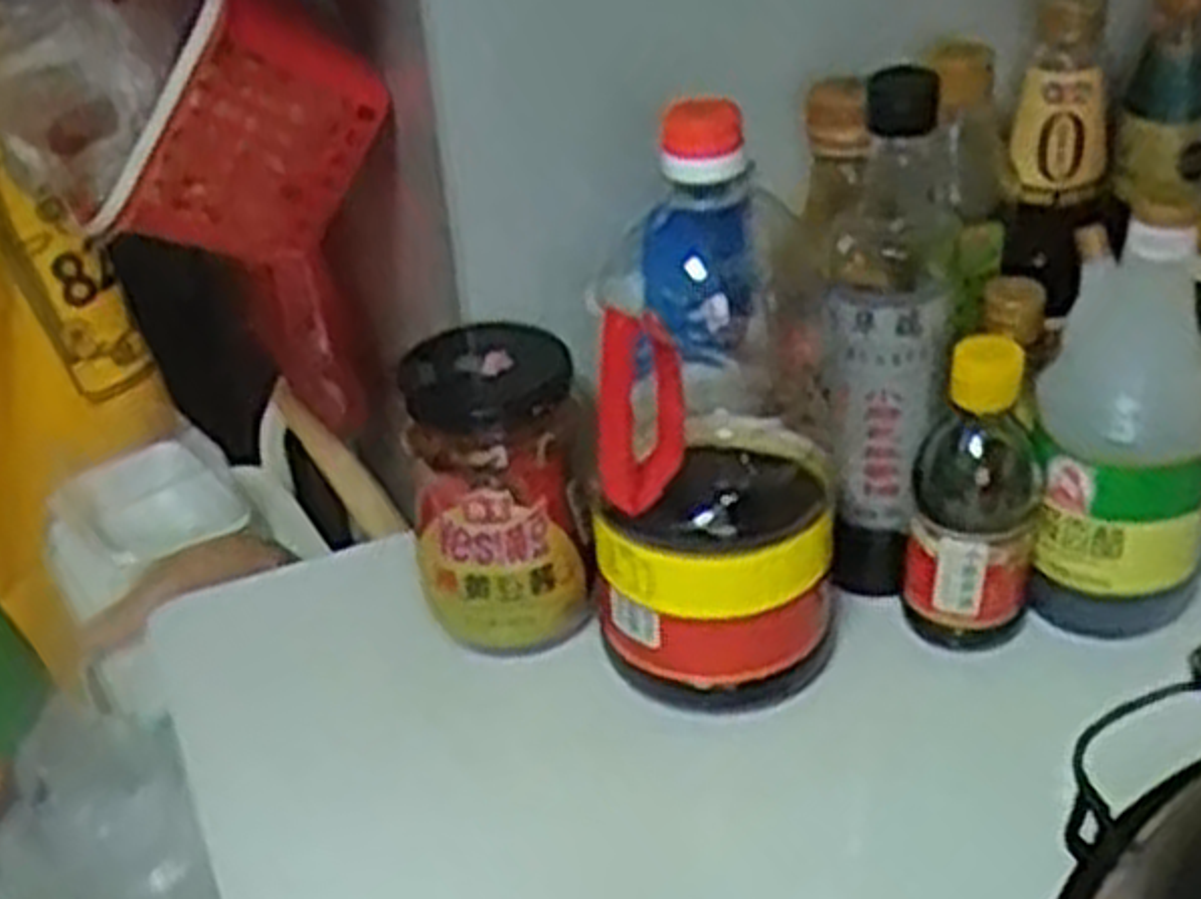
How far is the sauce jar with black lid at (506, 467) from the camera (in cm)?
80.8
